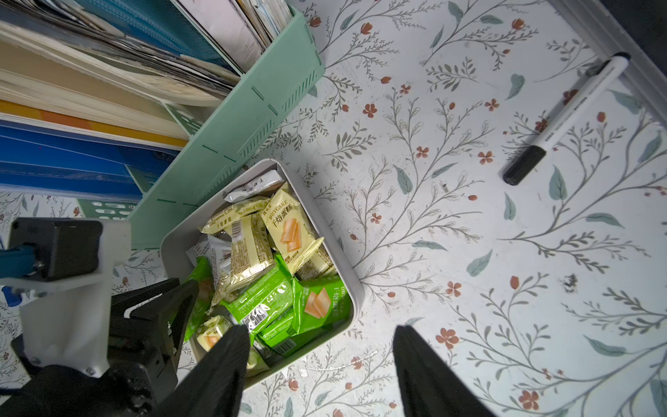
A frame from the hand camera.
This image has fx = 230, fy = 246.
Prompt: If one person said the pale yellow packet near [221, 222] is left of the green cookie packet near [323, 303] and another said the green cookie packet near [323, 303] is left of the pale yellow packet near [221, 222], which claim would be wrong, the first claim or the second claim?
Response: The second claim

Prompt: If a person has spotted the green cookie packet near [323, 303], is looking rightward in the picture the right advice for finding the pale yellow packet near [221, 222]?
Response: No

